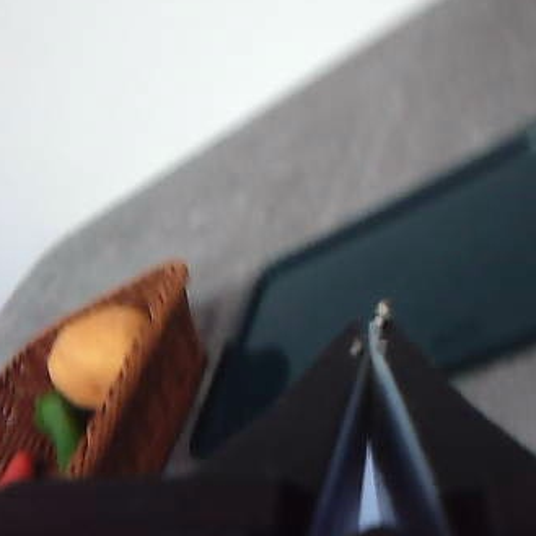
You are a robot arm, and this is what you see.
Question: how much to move the arm left or right and up or down so it lines up with the green vegetable @ (57, 419)
In centimetres, please.
Answer: left by 19.7, then down by 22.8

Question: Would a 60cm advance of the TCP along its approach vector fall short of the green vegetable @ (57, 419)?
Answer: No

